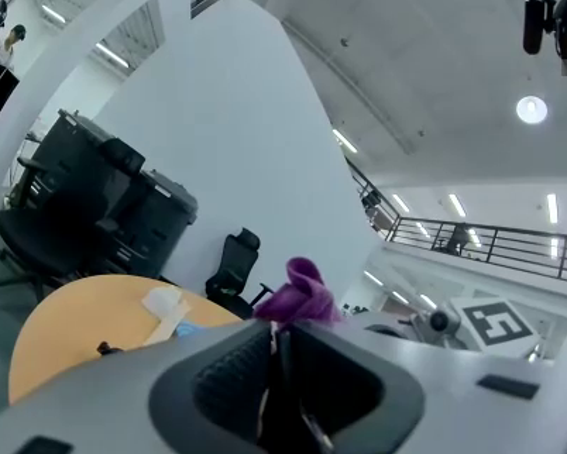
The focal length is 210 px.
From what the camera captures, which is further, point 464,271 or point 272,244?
point 464,271

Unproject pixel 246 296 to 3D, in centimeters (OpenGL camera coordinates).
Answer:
(-44.8, -84.8, -249.9)

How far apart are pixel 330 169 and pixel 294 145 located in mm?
598

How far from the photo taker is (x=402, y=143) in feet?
18.208

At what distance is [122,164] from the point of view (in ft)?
4.002

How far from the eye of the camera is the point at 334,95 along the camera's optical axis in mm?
5496

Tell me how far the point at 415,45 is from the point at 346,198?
3706mm

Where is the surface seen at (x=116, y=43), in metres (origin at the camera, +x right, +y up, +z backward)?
(-3.116, 3.368, -2.481)

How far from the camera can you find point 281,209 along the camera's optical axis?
2.531 meters

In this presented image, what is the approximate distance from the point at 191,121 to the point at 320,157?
63.68 inches

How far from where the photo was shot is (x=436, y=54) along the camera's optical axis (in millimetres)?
2906

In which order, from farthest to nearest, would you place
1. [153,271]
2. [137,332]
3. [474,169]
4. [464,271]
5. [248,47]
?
[474,169]
[464,271]
[248,47]
[153,271]
[137,332]

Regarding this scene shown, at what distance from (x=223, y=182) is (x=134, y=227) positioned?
1087 millimetres

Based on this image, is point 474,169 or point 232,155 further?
point 474,169

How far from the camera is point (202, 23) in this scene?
6.051 ft

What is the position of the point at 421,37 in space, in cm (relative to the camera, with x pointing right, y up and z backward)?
(270.9, 364.5, -280.5)

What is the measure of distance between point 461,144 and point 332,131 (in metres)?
4.100

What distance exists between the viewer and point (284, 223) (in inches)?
101.14

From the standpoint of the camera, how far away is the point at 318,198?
2.697 m

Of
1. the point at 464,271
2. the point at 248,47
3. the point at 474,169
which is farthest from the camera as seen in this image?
the point at 474,169

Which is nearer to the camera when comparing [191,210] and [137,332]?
[137,332]

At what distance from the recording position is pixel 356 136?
6.557 metres

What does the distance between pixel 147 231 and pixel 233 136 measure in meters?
1.390
